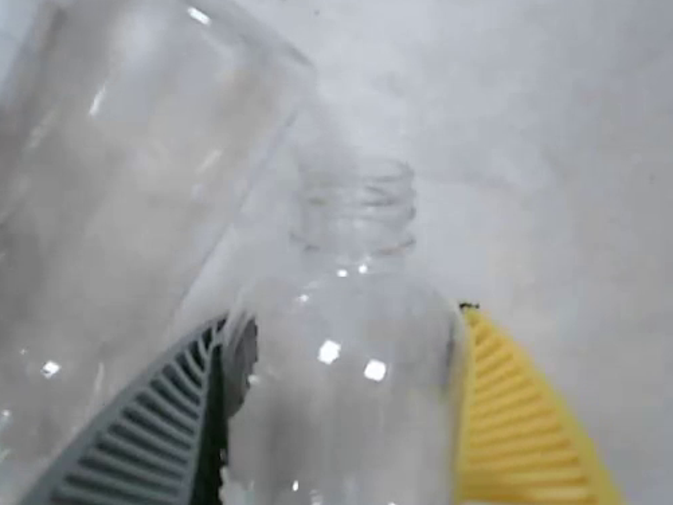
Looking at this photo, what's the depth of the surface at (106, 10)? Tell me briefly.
It's 122 millimeters away.
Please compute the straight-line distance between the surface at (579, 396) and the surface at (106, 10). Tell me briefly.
approx 129 millimeters
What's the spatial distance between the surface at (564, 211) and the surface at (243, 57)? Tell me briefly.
It's about 72 millimeters.
